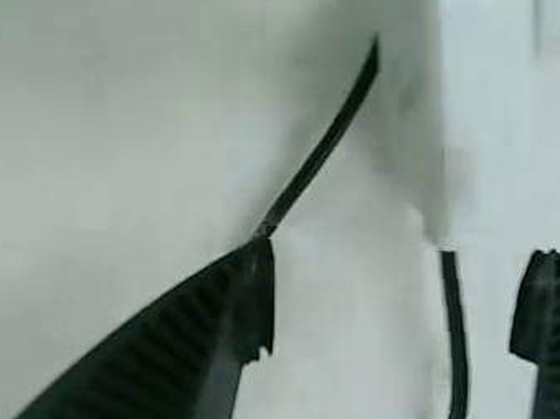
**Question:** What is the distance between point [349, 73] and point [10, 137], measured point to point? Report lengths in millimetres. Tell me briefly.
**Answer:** 76 millimeters or so.

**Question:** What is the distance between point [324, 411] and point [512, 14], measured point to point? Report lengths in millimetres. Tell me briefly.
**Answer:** 106 millimeters or so.

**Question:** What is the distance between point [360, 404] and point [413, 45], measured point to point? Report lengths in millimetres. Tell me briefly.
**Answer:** 92 millimeters or so.

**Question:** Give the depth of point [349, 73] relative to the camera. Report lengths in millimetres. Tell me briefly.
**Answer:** 169 millimeters, roughly.

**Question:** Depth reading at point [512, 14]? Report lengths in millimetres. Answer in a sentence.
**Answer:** It's 142 millimeters away.

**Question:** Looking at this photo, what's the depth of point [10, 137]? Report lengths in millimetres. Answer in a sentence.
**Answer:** Point [10, 137] sits about 169 millimeters away.

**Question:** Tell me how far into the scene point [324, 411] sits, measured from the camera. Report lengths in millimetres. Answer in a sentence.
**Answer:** It's roughly 188 millimeters from the lens.

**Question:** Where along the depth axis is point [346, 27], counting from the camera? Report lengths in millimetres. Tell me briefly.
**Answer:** Estimated at 166 millimeters.

